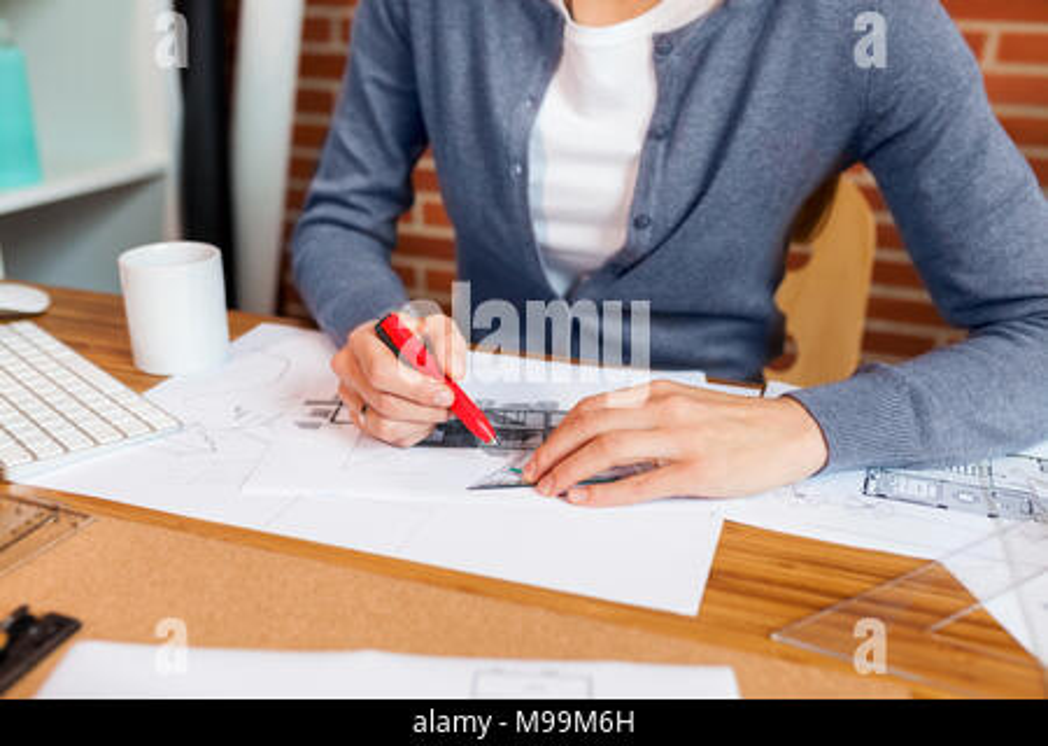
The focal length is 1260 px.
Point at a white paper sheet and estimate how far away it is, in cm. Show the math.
Location: (359, 672)
Edges: (59, 672), (737, 686)
Size in pixels = √((737 − 59)² + (686 − 672)²) = 678 px
Real size ≈ 32.2 cm
Depth = focal length × real size / size in pixels = 1260 × 32.2 / 678 = 59.8 cm
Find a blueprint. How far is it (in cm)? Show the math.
Location: (397, 481)
Edges: (38, 476), (709, 560)
Size in pixels = √((709 − 38)² + (560 − 476)²) = 676 px
Real size ≈ 38.7 cm
Depth = focal length × real size / size in pixels = 1260 × 38.7 / 676 = 72.1 cm
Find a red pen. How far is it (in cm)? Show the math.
Location: (432, 369)
Edges: (383, 320), (497, 444)
Size in pixels = √((497 − 383)² + (444 − 320)²) = 168 px
Real size ≈ 10.5 cm
Depth = focal length × real size / size in pixels = 1260 × 10.5 / 168 = 78.8 cm
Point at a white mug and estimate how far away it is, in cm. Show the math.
Location: (175, 306)
Edges: (164, 243), (187, 374)
Size in pixels = √((187 − 164)² + (374 − 243)²) = 133 px
Real size ≈ 9.1 cm
Depth = focal length × real size / size in pixels = 1260 × 9.1 / 133 = 86.2 cm
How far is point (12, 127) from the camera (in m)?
1.24
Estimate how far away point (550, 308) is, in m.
1.04
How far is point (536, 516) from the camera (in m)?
0.71
